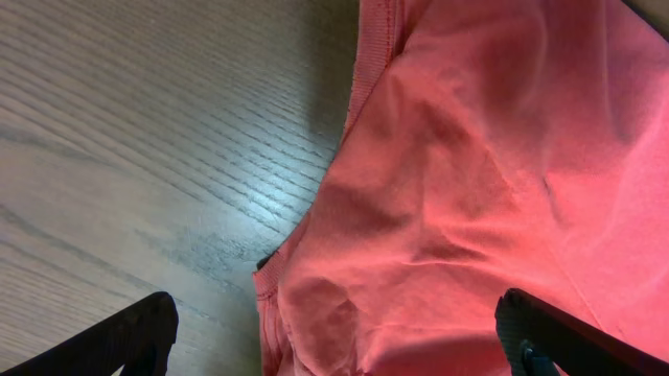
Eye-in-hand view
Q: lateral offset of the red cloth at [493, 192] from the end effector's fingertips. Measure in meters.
right 0.076 m
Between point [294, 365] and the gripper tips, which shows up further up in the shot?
the gripper tips
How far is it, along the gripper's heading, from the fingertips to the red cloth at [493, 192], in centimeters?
7.4 cm
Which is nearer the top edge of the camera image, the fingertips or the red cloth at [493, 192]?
the red cloth at [493, 192]
